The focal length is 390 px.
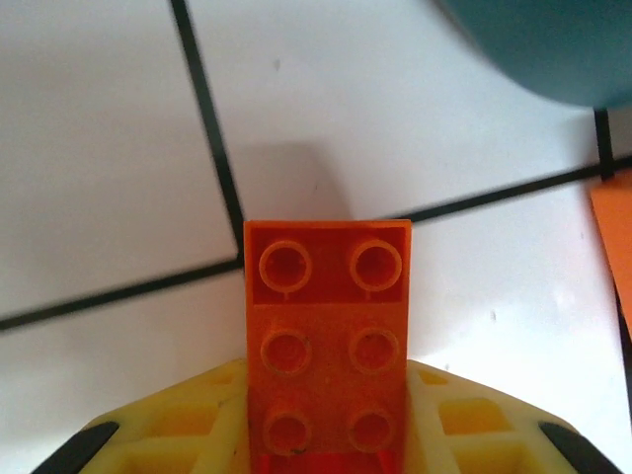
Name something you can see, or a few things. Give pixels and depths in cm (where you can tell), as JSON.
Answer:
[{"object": "teal container", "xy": [553, 49]}, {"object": "orange-red lego", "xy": [328, 297], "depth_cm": 7.2}]

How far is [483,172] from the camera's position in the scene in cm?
10.1

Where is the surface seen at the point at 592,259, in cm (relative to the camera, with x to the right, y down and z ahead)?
(7.8, 0.6, 10.8)

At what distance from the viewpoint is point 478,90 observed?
0.10 m

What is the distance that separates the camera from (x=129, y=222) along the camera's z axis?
92 mm

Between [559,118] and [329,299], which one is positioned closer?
[329,299]

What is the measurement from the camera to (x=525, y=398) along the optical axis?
0.11m

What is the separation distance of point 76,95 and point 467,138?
0.09 meters

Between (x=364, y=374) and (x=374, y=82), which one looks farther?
(x=374, y=82)

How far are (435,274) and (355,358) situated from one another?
0.04m

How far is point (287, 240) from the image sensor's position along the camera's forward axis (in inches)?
2.77

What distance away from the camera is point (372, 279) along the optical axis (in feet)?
0.23

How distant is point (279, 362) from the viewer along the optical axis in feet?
0.24

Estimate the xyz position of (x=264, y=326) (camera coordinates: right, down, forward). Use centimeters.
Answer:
(-0.9, 1.6, 7.2)

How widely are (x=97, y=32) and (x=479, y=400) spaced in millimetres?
109

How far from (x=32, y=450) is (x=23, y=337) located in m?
0.03

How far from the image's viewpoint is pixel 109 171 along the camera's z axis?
90 millimetres
